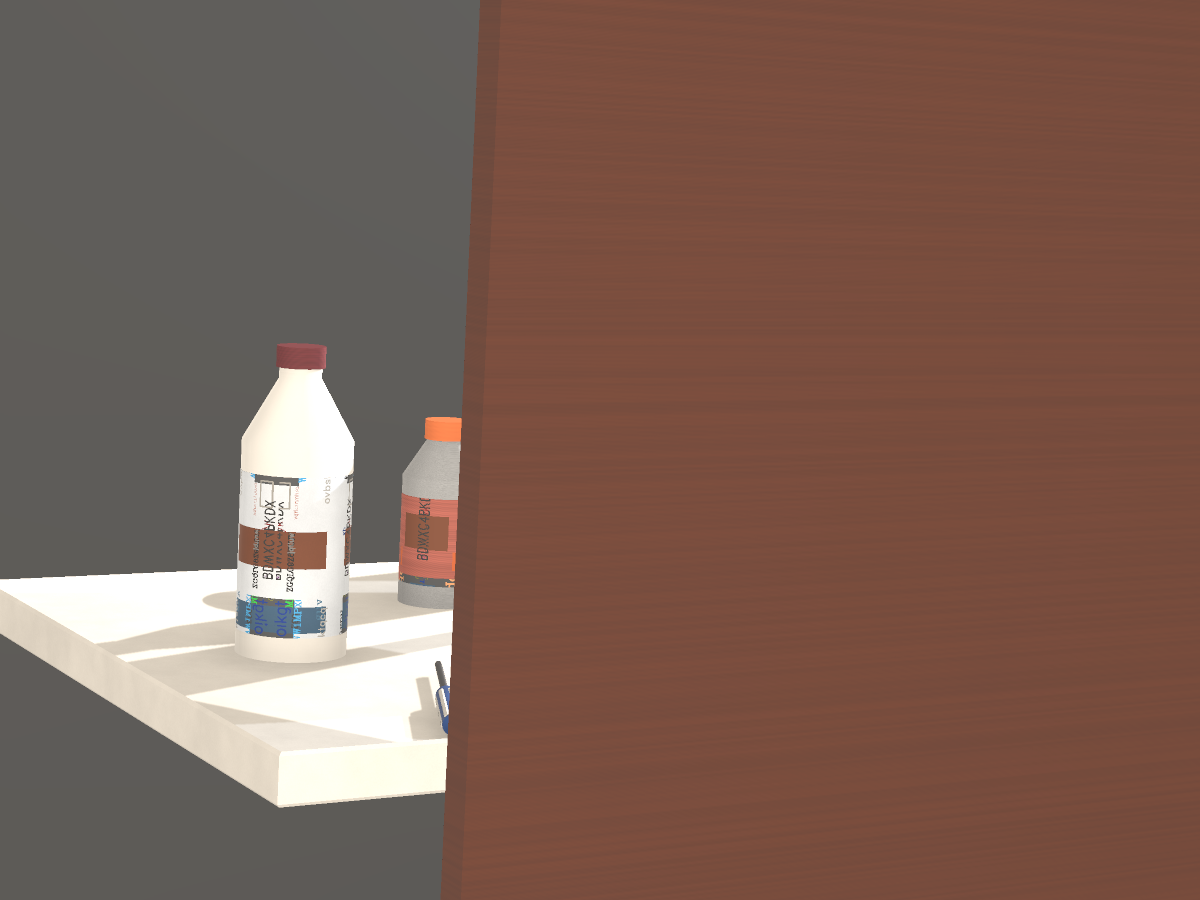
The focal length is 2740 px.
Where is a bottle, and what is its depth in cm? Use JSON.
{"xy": [295, 519], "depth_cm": 164.2}
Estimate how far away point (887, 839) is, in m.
1.347
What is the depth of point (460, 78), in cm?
232.9
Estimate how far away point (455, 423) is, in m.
1.848
